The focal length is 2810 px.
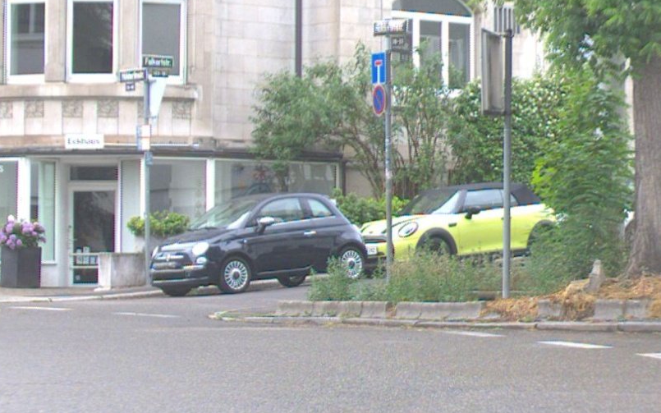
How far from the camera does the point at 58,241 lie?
160 feet

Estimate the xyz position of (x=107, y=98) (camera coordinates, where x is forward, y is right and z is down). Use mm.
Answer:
(50014, -3938, -1889)

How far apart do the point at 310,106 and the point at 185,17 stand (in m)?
7.43

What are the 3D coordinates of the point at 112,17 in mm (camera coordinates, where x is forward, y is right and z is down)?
(57622, -4431, -3827)

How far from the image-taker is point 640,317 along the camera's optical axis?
27.4 m

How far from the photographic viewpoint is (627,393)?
17.9 m

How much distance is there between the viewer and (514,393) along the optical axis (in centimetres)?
1825

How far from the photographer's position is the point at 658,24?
26.3 meters

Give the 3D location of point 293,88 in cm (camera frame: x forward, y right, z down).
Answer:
(5051, -66, -210)

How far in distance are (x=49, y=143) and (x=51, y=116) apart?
58cm

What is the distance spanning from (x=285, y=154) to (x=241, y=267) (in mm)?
8248

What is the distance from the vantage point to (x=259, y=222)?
140 feet

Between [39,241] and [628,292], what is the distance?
22024 mm

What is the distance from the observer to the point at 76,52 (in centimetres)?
5018

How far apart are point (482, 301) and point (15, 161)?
70.7ft

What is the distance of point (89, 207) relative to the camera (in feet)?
164

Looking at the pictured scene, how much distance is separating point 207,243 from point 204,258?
0.32 meters

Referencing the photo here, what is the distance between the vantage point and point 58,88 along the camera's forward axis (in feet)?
165
